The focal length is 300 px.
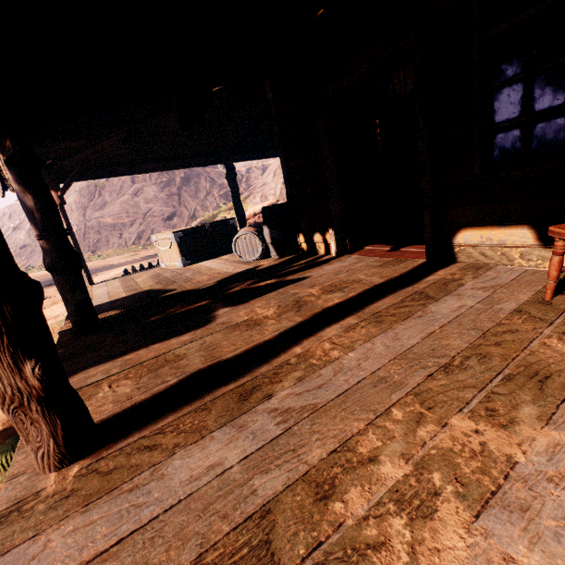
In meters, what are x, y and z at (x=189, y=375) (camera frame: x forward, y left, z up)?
(2.09, 0.66, -0.66)

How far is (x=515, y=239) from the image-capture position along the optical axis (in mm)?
2743

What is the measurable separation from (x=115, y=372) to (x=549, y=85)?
38.3 feet

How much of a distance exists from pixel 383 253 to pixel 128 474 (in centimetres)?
402

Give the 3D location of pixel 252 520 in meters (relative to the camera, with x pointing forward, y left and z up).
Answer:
(1.04, 0.10, -0.84)

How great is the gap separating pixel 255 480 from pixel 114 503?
600 mm

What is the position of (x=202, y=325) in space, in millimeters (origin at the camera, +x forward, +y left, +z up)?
(3035, 813, -448)

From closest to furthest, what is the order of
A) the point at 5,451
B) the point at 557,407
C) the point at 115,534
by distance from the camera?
the point at 115,534 < the point at 557,407 < the point at 5,451

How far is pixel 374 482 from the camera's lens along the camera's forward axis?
108 cm

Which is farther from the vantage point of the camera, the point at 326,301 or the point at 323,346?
the point at 326,301

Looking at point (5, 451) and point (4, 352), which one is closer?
point (4, 352)

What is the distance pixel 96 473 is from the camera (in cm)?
139

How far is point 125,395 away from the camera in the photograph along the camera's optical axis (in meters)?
2.02

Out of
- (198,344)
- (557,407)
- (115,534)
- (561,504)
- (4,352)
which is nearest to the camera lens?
(561,504)

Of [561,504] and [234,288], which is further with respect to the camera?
[234,288]

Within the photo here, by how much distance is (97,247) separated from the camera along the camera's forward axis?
33998 millimetres

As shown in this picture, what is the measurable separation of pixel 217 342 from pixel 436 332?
5.55ft

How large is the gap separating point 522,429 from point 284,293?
2.57 metres

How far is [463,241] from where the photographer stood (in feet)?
10.3

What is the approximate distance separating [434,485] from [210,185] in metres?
43.0

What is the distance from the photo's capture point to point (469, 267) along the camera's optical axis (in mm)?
3025

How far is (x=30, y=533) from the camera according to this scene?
1175 millimetres

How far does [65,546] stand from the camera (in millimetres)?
1097
